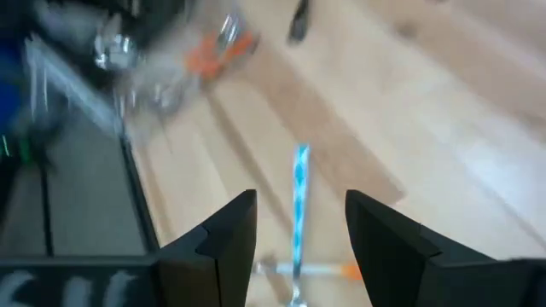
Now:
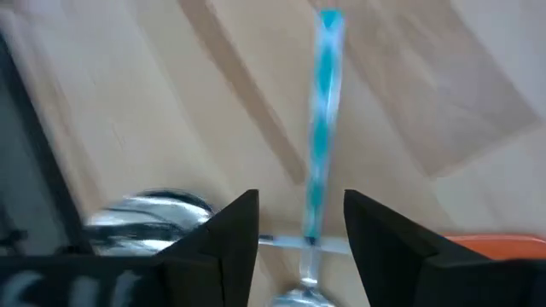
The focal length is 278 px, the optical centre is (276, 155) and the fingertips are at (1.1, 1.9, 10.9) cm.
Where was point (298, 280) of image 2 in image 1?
[292, 295]
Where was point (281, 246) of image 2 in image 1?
[282, 273]
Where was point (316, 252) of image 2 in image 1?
[301, 275]
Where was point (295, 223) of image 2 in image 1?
[288, 257]
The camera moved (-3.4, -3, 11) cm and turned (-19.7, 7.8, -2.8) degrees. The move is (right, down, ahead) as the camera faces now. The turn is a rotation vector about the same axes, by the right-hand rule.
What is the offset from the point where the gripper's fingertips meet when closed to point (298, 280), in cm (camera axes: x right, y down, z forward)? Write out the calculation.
Same point in image 1: (292, 295)
Lens distortion: small
Corrected for the turn = (292, 295) rotated by (19.7, -7.8, 2.8) degrees = (250, 189)
Disparity in y = 189 - 280 = -91 px
Pixels from centre = 189 - 155 = 34 px
Depth = (focal length · move down - pixels from centre · move ahead) / disparity = (278 · (-3) - 34 · 11) / (-91) = (-834 - 374) / (-91) = -1208 / (-91) = 13.3 cm
Right of the camera = (x - centre x) · depth / focal length = (298 - 276) · 13.3 / 278 = 1.1 cm
Down from the camera = (y - centre y) · depth / focal length = (280 - 155) · 13.3 / 278 = 6.0 cm
From the fingertips = (right, down, depth) - fingertips = (1.1, 6.0, 13.3) - (1.1, 1.9, 10.9) = (0.0, 4.1, 2.4) cm
Would the fingertips close on that exact spot? no
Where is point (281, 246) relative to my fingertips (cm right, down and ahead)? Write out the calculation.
Same point in image 1: (282, 273)
Lens distortion: small
Corrected for the turn = (282, 273) rotated by (19.7, -7.8, 2.8) degrees = (242, 171)
Disparity in y = 171 - 246 = -75 px
Pixels from centre = 171 - 155 = 16 px
Depth = (focal length · move down - pixels from centre · move ahead) / disparity = (278 · (-3) - 16 · 11) / (-75) = (-834 - 176) / (-75) = -1010 / (-75) = 13.5 cm
Right of the camera = (x - centre x) · depth / focal length = (281 - 276) · 13.5 / 278 = 0.2 cm
Down from the camera = (y - centre y) · depth / focal length = (246 - 155) · 13.5 / 278 = 4.4 cm
From the fingertips = (right, down, depth) - fingertips = (0.2, 4.4, 13.5) - (1.1, 1.9, 10.9) = (-0.9, 2.5, 2.6) cm
Would the fingertips close on that exact spot? no
